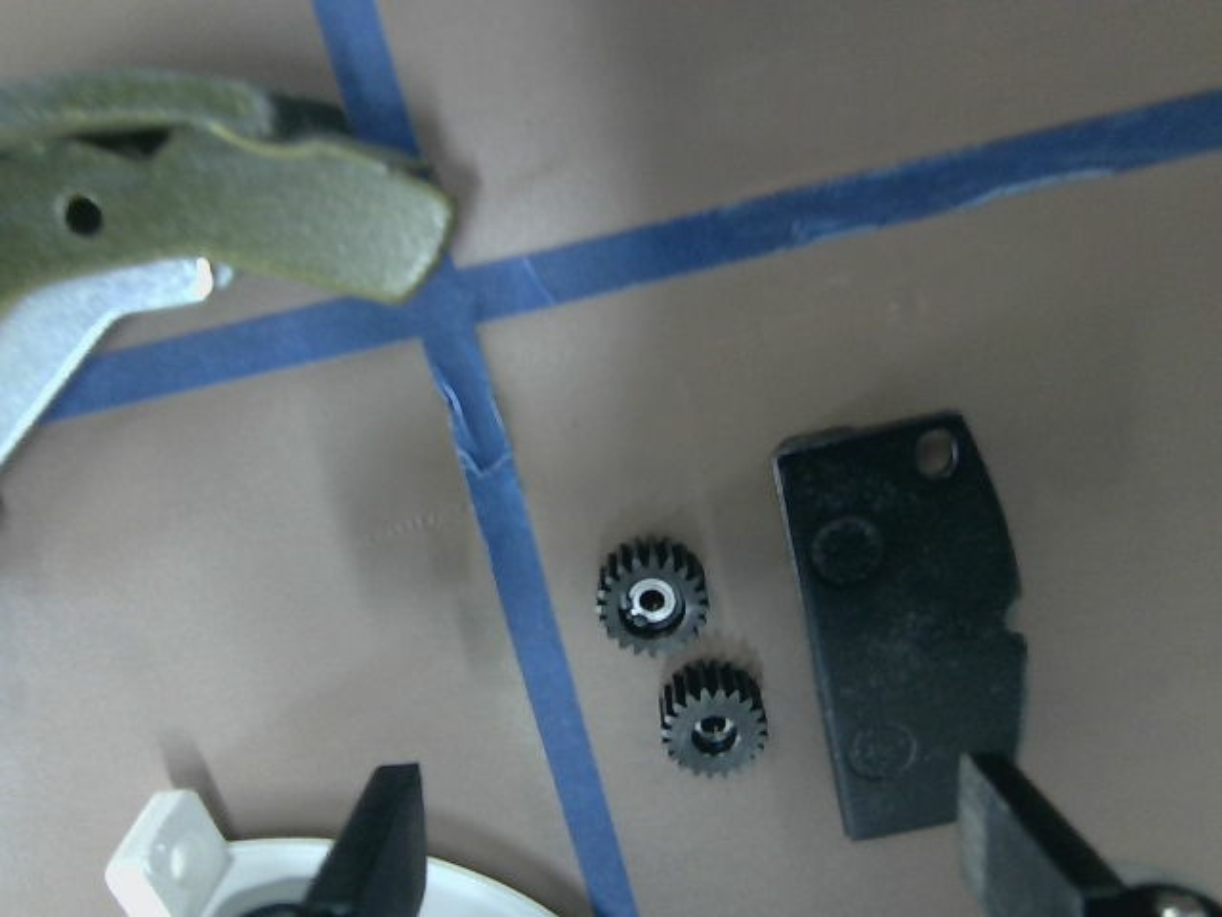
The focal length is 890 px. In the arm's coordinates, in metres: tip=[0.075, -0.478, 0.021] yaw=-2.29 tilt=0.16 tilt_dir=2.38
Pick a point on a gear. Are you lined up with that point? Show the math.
Gear: pixel (715, 725)
Spot straight below the gripper: (678, 717)
Error right in the image ≈ 0.008 m
Error up in the image ≈ -0.004 m
Image right, in the arm's axes = (cos(yaw), sin(yaw)) = (cos(-2.29), sin(-2.29)) = (-0.659, -0.752)
Image up, in the arm's axes = (-sin(yaw), cos(yaw)) = (0.752, -0.659)
Move = error right · image right + error up · image up = 0.008 · (-0.659, -0.752) + (-0.004) · (0.752, -0.659) = (-0.008, -0.003) m
New position = tip + move = (0.075, -0.478) + (-0.008, -0.003) = (0.067, -0.481) m
Length of the move = √((-0.008)² + (-0.003)²) = 0.009 m
Lined up (within 0.02 m)? 0.009 < 0.02, so yes
